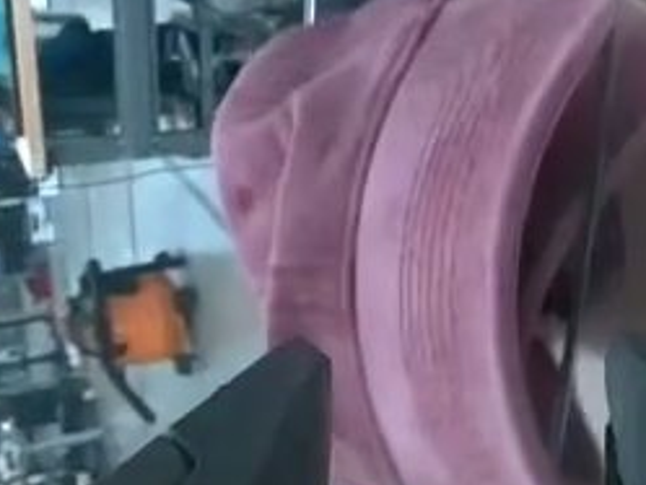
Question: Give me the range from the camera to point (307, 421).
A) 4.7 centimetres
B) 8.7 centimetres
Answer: B)

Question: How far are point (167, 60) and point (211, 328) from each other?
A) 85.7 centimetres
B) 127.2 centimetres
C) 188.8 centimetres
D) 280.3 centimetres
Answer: B)

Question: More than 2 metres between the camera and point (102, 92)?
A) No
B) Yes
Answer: B)

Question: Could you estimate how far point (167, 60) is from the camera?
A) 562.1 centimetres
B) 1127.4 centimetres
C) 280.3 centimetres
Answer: C)

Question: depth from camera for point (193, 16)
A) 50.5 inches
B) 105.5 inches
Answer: B)

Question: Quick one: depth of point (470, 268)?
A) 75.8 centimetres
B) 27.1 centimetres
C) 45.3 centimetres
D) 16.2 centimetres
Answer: D)

